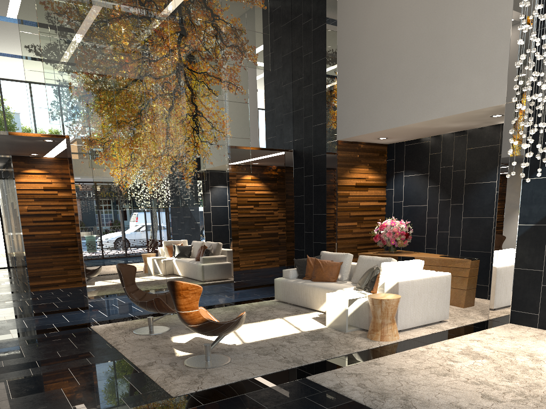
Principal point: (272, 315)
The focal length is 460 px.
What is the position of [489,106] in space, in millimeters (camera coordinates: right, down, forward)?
(2810, -2708, 5961)

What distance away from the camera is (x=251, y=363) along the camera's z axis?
4773 mm

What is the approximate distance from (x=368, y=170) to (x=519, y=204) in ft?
12.0

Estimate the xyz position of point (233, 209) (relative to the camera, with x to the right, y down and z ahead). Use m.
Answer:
(-1.06, -2.81, 12.25)

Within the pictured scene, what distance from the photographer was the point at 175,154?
7.27 meters

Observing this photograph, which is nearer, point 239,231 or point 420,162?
point 420,162

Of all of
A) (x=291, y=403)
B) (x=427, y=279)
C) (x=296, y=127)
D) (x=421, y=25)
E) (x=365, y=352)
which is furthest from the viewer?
(x=296, y=127)

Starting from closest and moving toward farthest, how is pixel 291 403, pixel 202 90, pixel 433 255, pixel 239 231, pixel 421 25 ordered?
pixel 291 403, pixel 421 25, pixel 202 90, pixel 433 255, pixel 239 231

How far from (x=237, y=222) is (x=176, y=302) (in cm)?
828

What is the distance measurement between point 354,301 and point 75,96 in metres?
4.76

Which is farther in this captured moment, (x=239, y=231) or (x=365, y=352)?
(x=239, y=231)

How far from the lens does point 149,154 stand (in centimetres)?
706

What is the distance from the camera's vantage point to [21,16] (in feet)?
21.8

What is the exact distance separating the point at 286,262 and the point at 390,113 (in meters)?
6.55

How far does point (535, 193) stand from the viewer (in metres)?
5.64

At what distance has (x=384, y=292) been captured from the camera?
19.5ft

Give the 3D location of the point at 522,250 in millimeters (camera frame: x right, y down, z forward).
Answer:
(3185, -827, 5862)

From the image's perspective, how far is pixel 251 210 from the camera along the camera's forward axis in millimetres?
12547

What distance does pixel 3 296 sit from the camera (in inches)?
368

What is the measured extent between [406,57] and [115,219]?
17.3ft

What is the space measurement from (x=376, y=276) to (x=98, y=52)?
4975 millimetres

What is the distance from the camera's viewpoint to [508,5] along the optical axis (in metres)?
5.60
